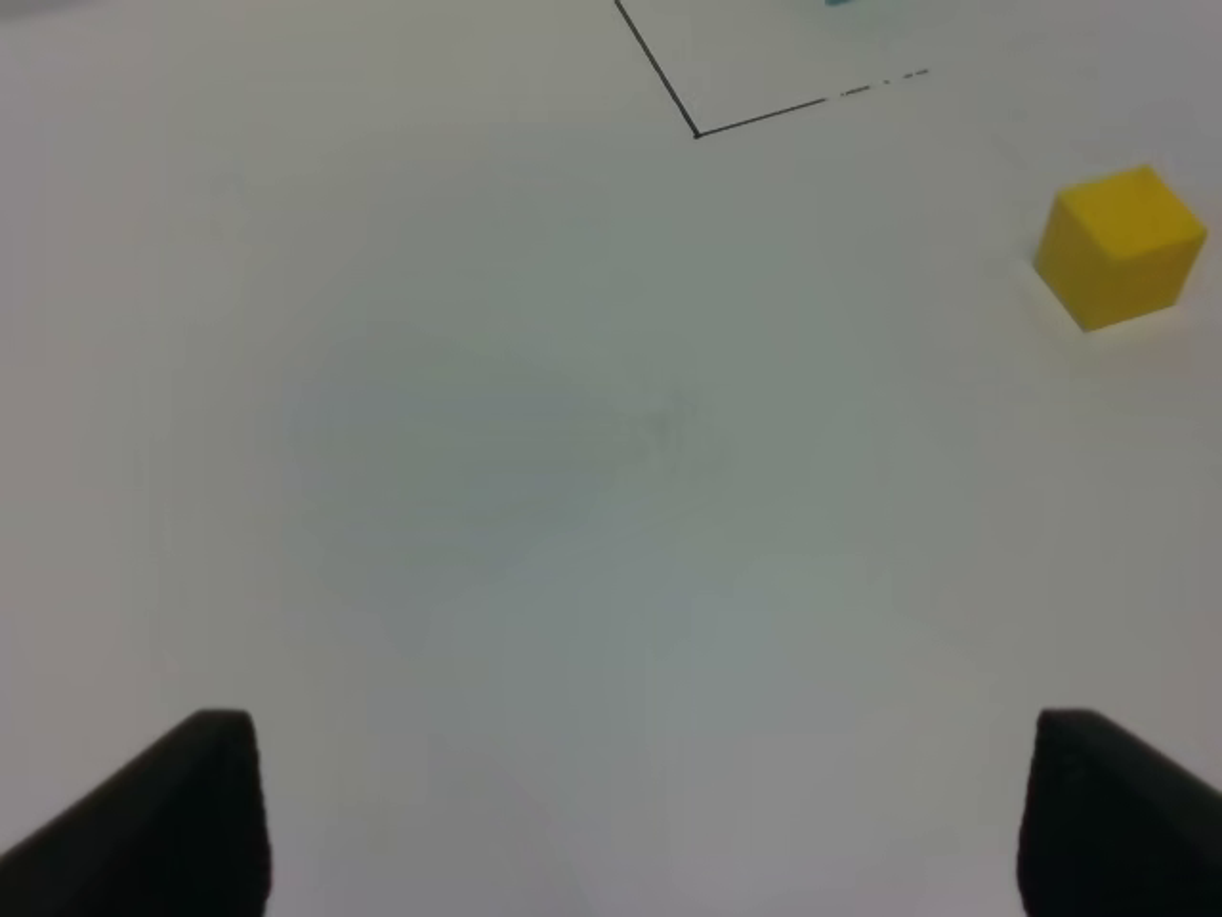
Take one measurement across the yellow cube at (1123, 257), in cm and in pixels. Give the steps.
Actual size ~ 5.1 cm
Opposite edges: (1100, 181), (1140, 314)
Apparent size = sqrt((1140 - 1100)**2 + (314 - 181)**2) = 139 px
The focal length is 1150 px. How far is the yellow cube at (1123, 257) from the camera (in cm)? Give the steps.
Distance = focal length * actual size / apparent size = 1150 * 5.1 / 139 = 42.2 cm
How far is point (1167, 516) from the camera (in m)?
0.386
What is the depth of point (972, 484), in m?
0.394
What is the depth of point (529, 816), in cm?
33.1
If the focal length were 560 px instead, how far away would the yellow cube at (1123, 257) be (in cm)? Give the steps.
Distance = focal length * actual size / apparent size = 560 * 5.1 / 139 = 20.5 cm
